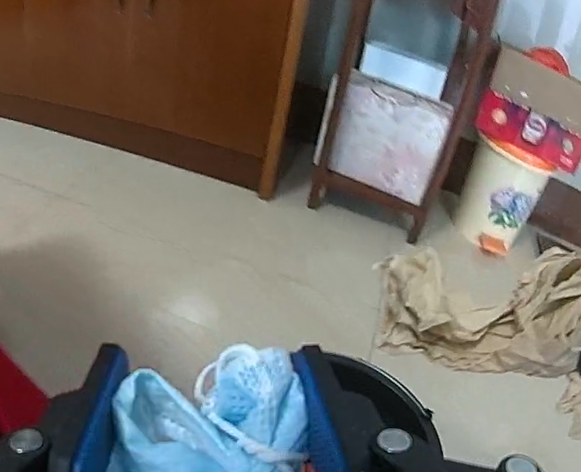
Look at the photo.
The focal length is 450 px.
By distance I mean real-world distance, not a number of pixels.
A straight line from pixel x=395, y=466 to pixel x=28, y=368 would be 70.4 cm long.
Going straight from pixel x=83, y=105 to pixel x=359, y=340 covers 95.6 cm.
Looking through the camera, pixel x=130, y=146 is about 116.9 cm away.
The direct distance between pixel x=130, y=146 and pixel x=28, y=350 works out to 70.3 cm.
Pixel x=359, y=340 appears at a camera distance of 82.9 cm.
Seen from the camera, pixel x=83, y=105 lies at a depth of 112.2 cm.
Pixel x=28, y=350 lies at roughly 62.6 cm from the camera.
The depth of pixel x=184, y=314 is 77.9 cm.
